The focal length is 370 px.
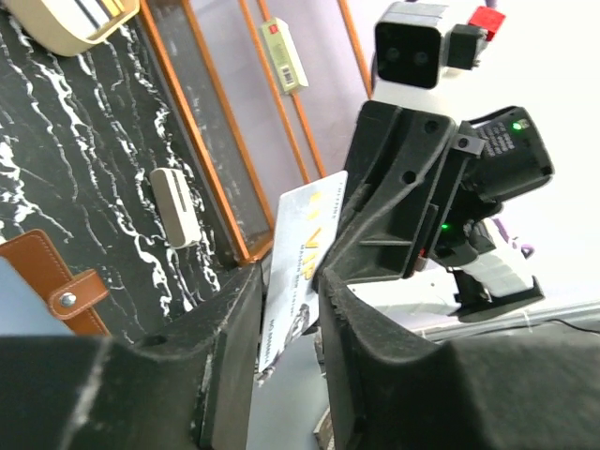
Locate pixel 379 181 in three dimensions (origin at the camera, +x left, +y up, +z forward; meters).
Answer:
(-0.050, 0.027, 0.214)

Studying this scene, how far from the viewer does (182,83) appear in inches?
24.29

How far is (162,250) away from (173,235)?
0.079 ft

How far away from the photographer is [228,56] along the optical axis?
2.429 feet

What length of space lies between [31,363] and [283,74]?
2.087 ft

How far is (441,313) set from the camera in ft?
1.796

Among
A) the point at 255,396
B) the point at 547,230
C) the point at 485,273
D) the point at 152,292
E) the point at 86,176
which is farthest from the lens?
the point at 547,230

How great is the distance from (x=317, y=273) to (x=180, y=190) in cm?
35.6

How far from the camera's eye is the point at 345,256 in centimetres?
18.1

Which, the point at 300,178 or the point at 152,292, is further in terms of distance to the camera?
the point at 300,178

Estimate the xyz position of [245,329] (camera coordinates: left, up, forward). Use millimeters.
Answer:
(12, -26, 95)

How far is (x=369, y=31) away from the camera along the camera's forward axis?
70.4 centimetres

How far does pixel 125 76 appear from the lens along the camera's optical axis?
0.486 m

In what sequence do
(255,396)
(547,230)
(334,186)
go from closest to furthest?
(334,186) → (255,396) → (547,230)

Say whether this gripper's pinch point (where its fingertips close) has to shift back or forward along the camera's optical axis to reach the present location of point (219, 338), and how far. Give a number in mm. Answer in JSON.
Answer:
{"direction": "back", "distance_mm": 72}

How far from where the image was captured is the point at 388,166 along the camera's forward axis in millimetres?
217

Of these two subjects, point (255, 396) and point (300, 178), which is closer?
point (255, 396)

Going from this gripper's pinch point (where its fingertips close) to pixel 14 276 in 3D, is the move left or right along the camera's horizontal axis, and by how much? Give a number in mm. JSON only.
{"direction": "left", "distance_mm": 171}

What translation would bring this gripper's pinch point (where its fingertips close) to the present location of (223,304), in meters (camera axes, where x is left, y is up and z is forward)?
(0.017, -0.002, -0.049)

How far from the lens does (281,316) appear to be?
15.6 centimetres

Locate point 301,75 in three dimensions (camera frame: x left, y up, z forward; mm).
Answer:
(-14, 254, 612)

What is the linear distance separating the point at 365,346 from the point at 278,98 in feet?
1.787

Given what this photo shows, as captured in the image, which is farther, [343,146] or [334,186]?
[343,146]

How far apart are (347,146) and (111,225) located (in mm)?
502

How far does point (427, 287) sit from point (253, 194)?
1.242 ft

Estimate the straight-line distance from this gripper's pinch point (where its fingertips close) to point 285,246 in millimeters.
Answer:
14

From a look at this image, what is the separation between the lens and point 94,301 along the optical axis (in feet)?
0.827
